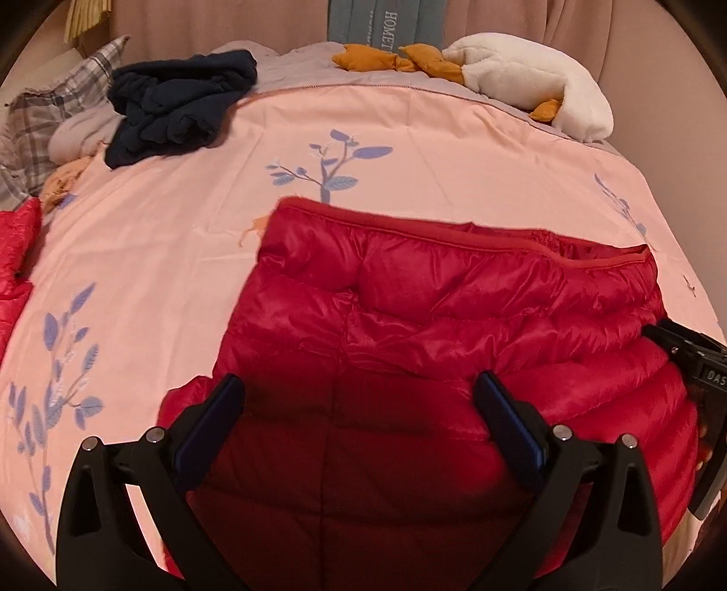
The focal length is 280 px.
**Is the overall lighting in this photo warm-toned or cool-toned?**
Warm-toned

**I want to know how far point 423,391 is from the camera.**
11.0 cm

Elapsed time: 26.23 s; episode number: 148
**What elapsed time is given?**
26.23 s

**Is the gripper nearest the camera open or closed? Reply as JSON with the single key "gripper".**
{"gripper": "open"}

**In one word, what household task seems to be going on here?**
Folding

